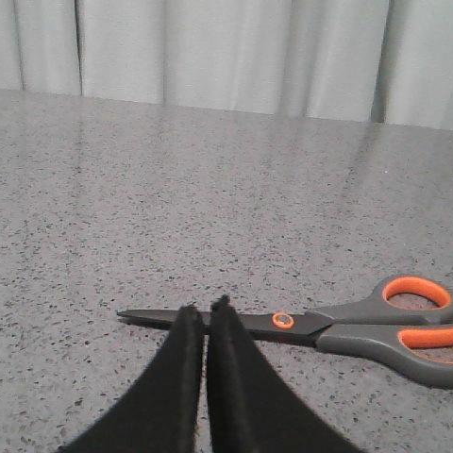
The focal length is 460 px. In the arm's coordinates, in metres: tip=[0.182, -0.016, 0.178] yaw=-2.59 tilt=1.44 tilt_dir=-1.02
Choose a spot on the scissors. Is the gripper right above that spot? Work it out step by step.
Scissors: pixel (384, 332)
Where the gripper would land: below the picture
Error right in the picture ≈ 0.095 m
Error up in the picture ≈ 0.086 m
Picture right, in the arm's axes = (cos(yaw), sin(yaw)) = (cos(-2.59), sin(-2.59)) = (-0.852, -0.524)
Picture up, in the arm's axes = (-sin(yaw), cos(yaw)) = (0.524, -0.852)
Move = error right · picture right + error up · picture up = 0.095 · (-0.852, -0.524) + 0.086 · (0.524, -0.852) = (-0.036, -0.123) m
Goal = tip + move = (0.182, -0.016) + (-0.036, -0.123) = (0.146, -0.139) m
Length of the move = √((-0.036)² + (-0.123)²) = 0.128 m
Lined up (within 0.02 m)? 0.128 ≥ 0.02, so no
